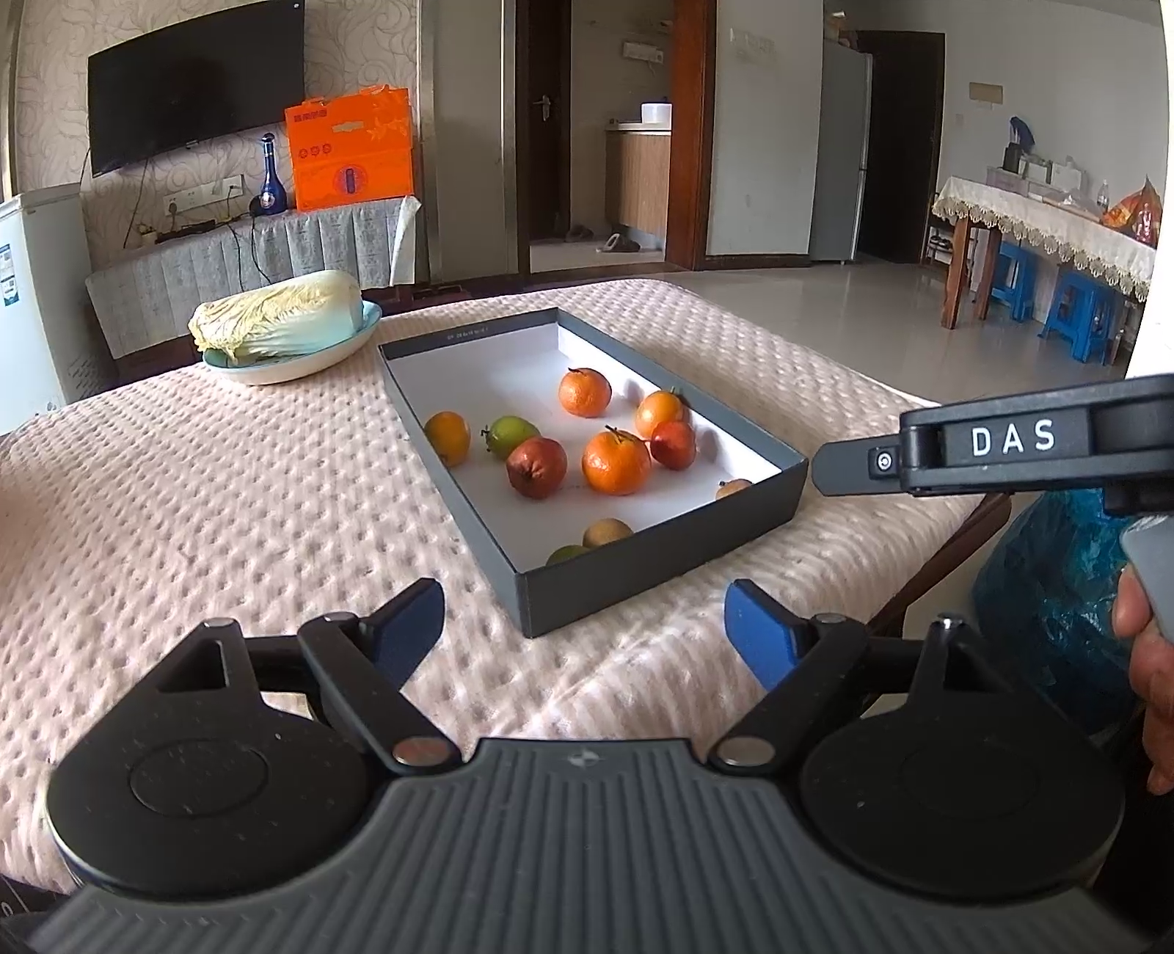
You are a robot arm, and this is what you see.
1. Checking: how far is the cabbage at (307, 312) from the plate at (283, 369), in mm?
Just about 67 millimeters.
2. From the camera's point of view, is the green fruit at (507, 432) or the cabbage at (307, 312) farther away?
The cabbage is further.
3. Please tell me the depth of the red apple at (536, 468) as seen from the camera. (Unit: mm)
Maybe 306 millimeters.
4. Please give distance of the red apple at (536, 468) from the green fruit at (507, 432). (Unit: mm)
About 47 millimeters.
